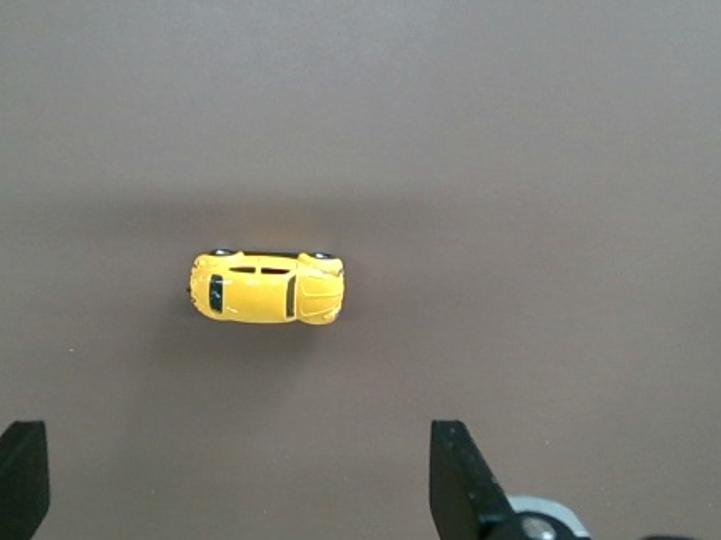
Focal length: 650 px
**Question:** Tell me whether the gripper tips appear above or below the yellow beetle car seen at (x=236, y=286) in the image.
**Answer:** below

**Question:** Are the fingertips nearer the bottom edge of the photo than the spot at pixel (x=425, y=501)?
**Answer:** no

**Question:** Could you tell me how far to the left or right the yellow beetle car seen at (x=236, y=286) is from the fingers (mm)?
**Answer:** left: 19 millimeters

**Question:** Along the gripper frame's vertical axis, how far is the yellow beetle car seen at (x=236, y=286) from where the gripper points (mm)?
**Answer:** down: 24 millimeters

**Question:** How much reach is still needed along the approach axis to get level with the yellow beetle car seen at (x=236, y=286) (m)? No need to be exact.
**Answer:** around 0.26 meters

